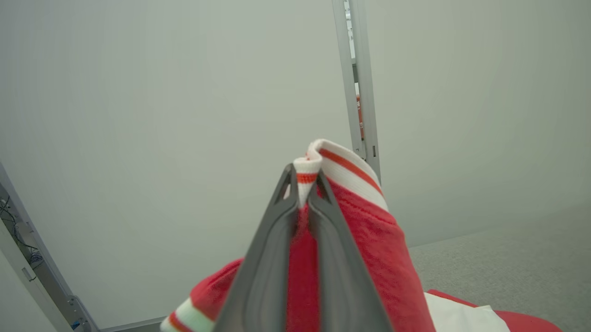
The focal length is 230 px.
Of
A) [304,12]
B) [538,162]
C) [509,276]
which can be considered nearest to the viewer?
[509,276]

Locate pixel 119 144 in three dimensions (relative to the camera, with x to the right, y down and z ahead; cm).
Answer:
(-47.2, -3.9, 59.6)

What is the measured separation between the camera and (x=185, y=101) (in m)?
0.590

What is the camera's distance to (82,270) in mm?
670

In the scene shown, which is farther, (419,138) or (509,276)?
(419,138)

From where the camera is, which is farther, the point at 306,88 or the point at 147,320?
the point at 147,320

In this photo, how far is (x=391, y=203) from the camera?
0.720m

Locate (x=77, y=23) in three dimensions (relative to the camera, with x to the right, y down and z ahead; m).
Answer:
(-0.529, -0.331, 0.517)

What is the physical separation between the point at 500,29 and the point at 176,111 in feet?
3.060

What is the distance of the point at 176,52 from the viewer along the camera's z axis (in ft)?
1.836

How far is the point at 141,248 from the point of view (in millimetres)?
673

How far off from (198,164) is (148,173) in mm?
141

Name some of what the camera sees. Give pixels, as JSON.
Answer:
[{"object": "garment", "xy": [369, 230]}, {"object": "hem", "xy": [307, 172]}]

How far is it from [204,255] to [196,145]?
0.349 metres

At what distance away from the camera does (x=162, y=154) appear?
24.20 inches

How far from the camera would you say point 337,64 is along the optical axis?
23.86 inches

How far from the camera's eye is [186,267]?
704 millimetres

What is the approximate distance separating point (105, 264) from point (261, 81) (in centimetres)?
73.3
